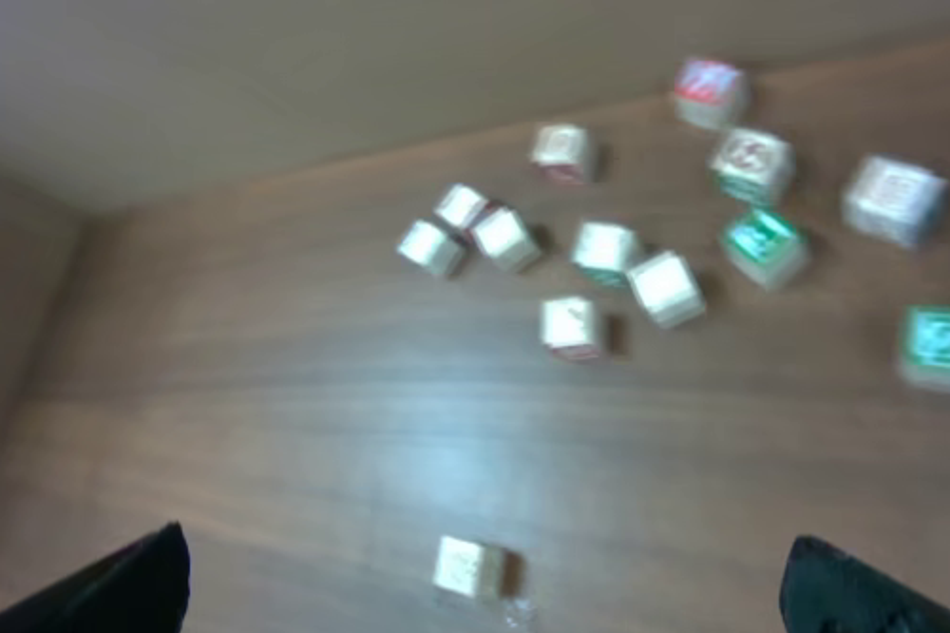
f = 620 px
In a mirror-image copy of the picture, is the baseball cube seen at (764, 240) farther right than the baseball-printed cube seen at (945, 335)?
=> yes
If the robot grabbed at the view's centre and missed the baseball cube seen at (764, 240), which way should the next attempt move, left or right?
=> right
Should a centred tool travel away from or towards the right side of the frame to grab the baseball-printed cube seen at (945, 335)?
=> towards
